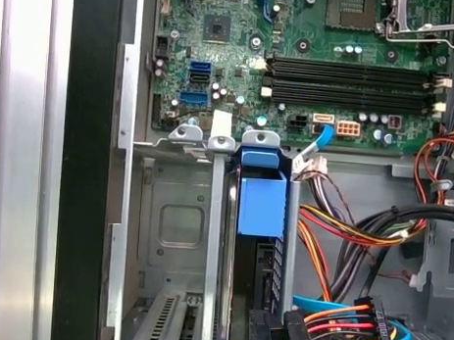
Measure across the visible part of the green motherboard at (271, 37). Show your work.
True span ≈ 24.8 cm
Edges: (157, 31), (446, 48)
Span in the image = √((446 − 157)² + (48 − 31)²) = 289 px
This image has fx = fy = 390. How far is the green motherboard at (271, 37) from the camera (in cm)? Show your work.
Depth = focal length × true span ÷ span in the image = 390 × 24.8 ÷ 289 = 33.5 cm
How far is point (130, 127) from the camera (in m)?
0.17
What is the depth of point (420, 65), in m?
0.33
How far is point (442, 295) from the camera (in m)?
0.29
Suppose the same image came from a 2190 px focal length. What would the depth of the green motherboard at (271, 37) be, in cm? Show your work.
Depth = focal length × true span ÷ span in the image = 2190 × 24.8 ÷ 289 = 187.9 cm
